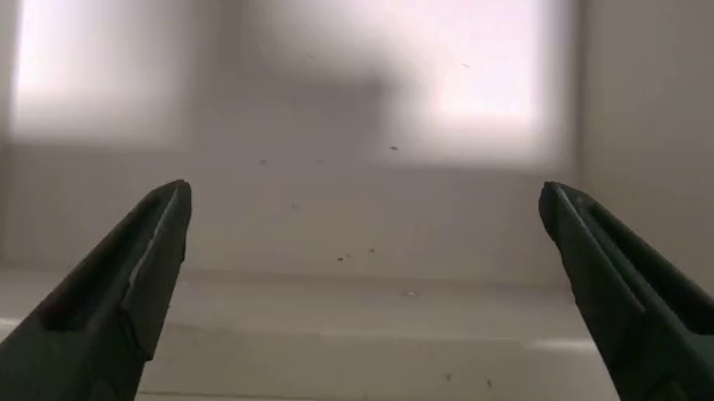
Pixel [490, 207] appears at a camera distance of 0.26m.
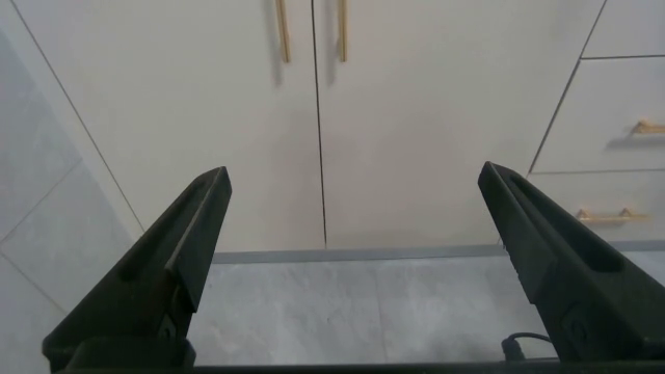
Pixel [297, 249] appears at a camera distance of 0.78m.
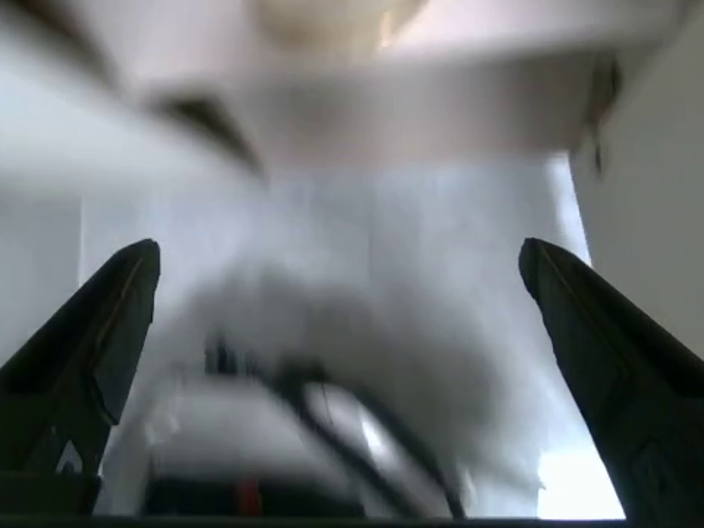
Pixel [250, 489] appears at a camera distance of 0.51m.
